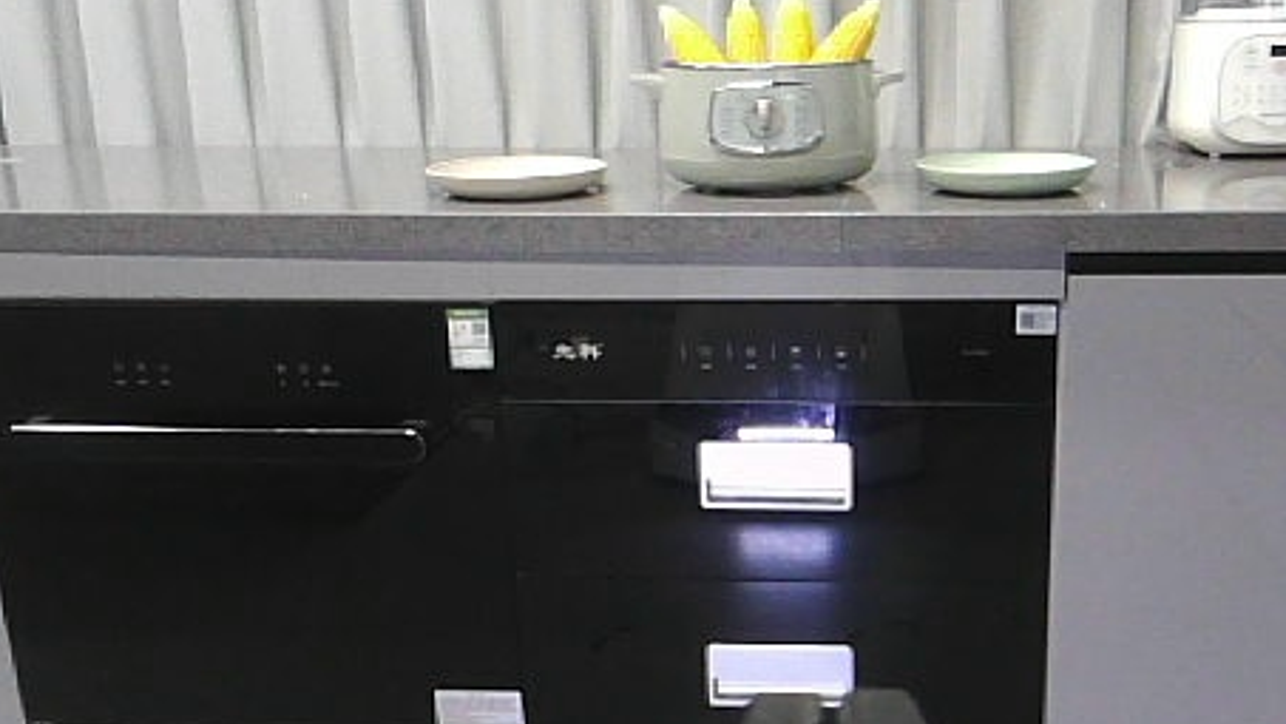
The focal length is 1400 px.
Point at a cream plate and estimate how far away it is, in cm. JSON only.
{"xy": [472, 177], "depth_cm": 151.1}
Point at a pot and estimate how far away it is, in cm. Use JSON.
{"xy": [742, 126], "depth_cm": 146.6}
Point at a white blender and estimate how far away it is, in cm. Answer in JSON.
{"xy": [1261, 32], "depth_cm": 171.4}
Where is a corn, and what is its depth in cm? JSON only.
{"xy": [850, 41], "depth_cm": 156.9}
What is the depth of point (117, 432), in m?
1.52
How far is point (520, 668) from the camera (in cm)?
158.7
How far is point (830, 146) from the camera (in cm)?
149.6
